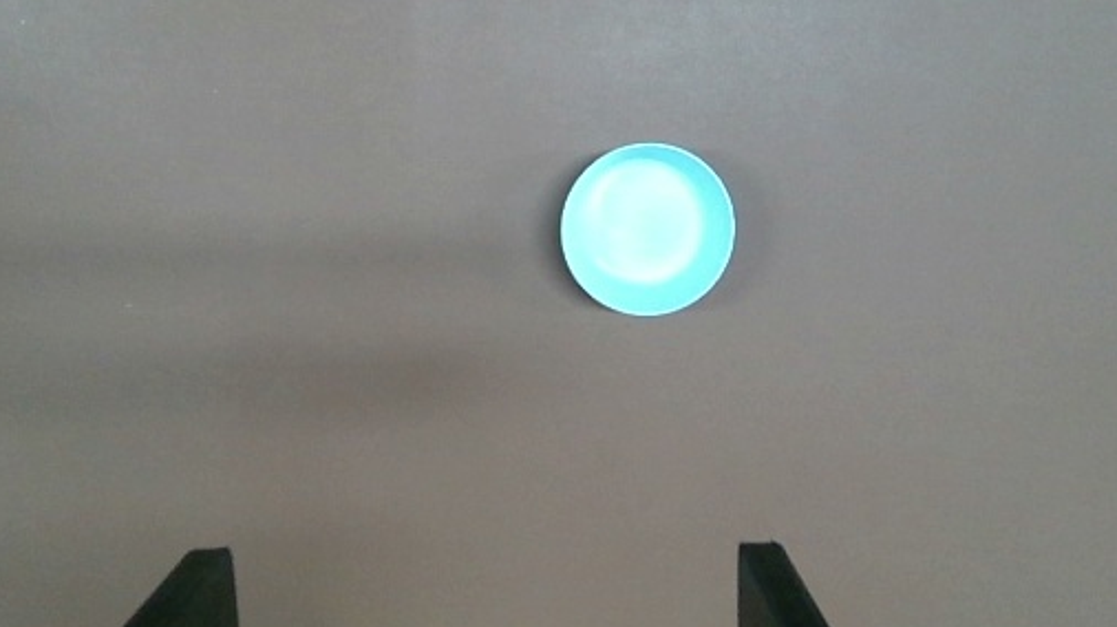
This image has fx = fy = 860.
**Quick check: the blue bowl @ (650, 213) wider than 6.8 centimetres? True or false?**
true

